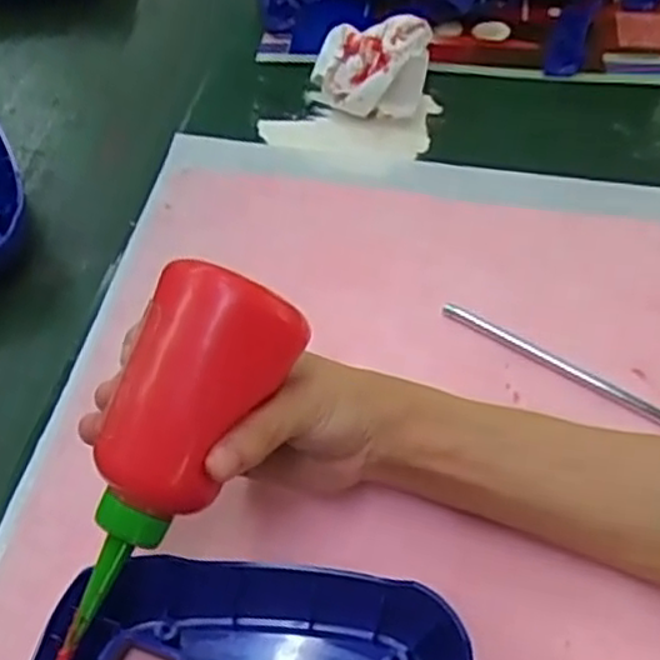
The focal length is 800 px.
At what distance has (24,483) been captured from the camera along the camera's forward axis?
40.2 cm

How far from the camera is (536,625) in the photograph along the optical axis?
1.194 ft

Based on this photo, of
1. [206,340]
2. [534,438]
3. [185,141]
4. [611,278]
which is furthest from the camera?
[185,141]

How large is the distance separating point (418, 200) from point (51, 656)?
359 millimetres

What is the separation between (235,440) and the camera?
12.19 inches

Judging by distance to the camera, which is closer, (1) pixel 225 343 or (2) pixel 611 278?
(1) pixel 225 343

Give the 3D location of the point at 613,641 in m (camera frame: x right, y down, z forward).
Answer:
(0.125, 0.139, 0.362)

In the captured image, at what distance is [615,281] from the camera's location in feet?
1.661

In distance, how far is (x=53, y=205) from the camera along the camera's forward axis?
0.541 metres

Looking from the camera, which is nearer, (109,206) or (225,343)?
(225,343)

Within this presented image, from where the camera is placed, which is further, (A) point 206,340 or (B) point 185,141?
(B) point 185,141

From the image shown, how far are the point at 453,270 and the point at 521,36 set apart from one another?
0.815 feet

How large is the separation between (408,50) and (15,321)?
12.60 inches

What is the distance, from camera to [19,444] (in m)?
0.432

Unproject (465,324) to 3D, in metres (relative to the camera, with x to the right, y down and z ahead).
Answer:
(0.078, -0.002, 0.477)

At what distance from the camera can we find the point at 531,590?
0.374 metres

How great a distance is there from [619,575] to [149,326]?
0.808 ft

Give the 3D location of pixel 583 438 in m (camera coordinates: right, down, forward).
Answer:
(0.116, 0.051, 0.382)

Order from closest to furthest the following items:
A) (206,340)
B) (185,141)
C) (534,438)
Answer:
1. (206,340)
2. (534,438)
3. (185,141)

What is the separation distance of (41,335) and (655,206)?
0.400 m

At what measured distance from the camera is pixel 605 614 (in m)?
0.371

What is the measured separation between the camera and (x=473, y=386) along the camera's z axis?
0.459 meters

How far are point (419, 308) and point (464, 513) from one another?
0.458 feet
